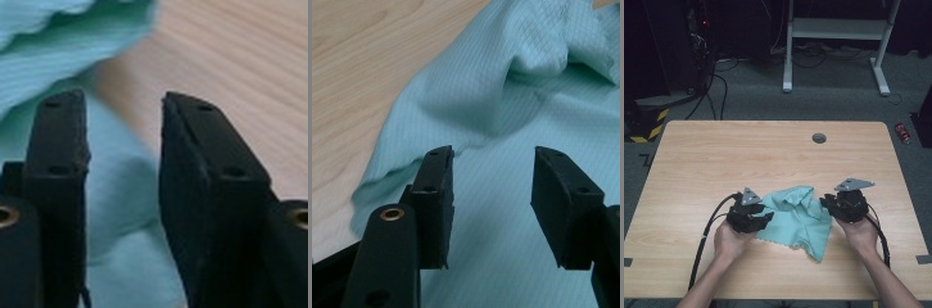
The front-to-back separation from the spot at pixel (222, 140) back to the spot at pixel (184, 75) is 102 millimeters.
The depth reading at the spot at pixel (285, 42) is 198 millimeters.
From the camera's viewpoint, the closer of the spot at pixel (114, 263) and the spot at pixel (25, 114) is the spot at pixel (114, 263).
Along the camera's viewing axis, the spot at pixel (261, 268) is 76 millimeters out.
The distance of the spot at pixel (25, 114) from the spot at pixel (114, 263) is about 57 millimeters.
